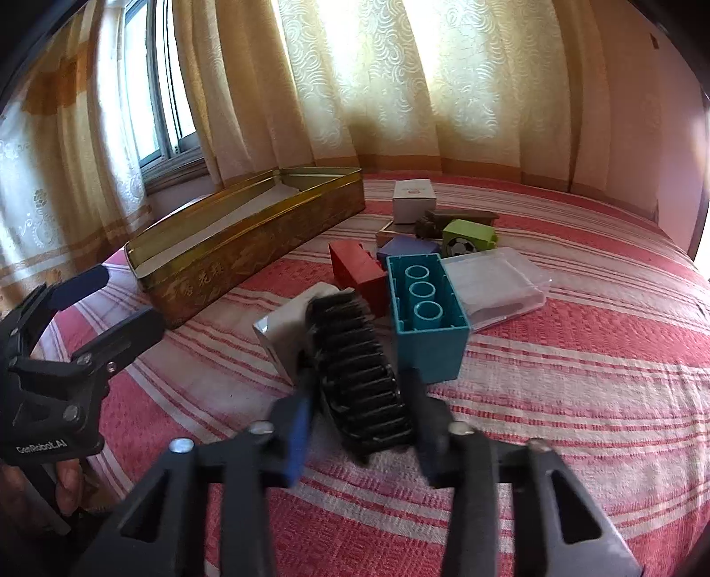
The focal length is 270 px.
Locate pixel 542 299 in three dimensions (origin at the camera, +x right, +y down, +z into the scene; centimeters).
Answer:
(12.6, -0.5, 15.6)

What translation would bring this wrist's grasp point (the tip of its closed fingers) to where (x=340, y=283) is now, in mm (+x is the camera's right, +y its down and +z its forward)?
(-14, -53, 77)

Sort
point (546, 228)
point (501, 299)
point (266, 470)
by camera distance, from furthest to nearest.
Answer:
point (546, 228) → point (501, 299) → point (266, 470)

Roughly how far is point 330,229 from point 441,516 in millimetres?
282

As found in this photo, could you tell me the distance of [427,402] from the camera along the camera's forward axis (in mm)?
91

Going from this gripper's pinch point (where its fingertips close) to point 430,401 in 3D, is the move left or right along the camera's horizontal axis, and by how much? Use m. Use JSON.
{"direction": "right", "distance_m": 0.025}

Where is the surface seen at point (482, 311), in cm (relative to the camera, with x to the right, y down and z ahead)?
(7.2, 0.3, 14.8)

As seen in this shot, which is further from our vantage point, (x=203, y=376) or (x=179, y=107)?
(x=179, y=107)

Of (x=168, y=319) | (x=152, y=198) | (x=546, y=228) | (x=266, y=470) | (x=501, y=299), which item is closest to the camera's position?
(x=266, y=470)

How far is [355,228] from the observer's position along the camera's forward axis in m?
0.29

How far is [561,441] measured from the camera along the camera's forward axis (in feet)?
0.30

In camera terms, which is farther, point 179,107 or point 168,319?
point 179,107

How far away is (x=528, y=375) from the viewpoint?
12.7 centimetres

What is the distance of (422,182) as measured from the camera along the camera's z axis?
26.8 cm

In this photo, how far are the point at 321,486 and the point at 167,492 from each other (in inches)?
2.76

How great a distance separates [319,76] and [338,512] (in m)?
0.58

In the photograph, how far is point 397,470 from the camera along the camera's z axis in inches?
3.98

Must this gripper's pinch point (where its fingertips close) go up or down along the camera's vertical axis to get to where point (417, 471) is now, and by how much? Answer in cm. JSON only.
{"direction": "down", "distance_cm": 3.4}

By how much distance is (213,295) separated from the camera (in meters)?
0.21

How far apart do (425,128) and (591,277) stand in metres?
0.37

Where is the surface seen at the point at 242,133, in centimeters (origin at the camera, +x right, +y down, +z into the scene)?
(-26.1, -38.9, 48.4)

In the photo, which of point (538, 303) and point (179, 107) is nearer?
point (538, 303)

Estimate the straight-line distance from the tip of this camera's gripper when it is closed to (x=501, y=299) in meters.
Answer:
0.10

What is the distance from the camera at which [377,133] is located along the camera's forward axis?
44.4 centimetres

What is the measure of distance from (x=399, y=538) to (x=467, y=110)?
53.8 centimetres

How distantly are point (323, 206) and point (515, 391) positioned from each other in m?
0.25

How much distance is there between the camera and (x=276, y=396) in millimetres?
138
